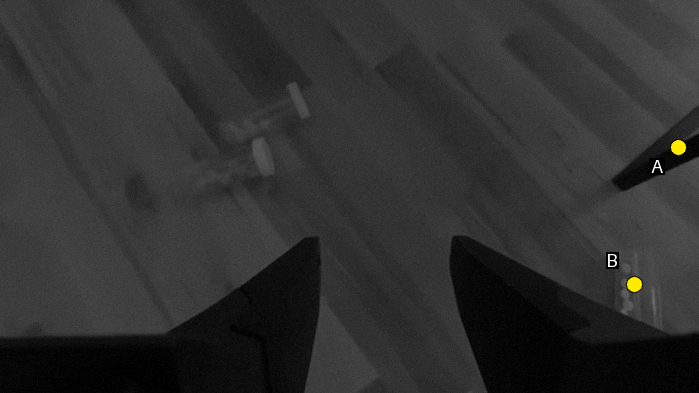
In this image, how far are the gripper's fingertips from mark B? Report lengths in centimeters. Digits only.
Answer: 22.9
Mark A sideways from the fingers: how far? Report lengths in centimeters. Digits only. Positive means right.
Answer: 17.0
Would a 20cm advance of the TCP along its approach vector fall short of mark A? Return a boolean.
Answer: False
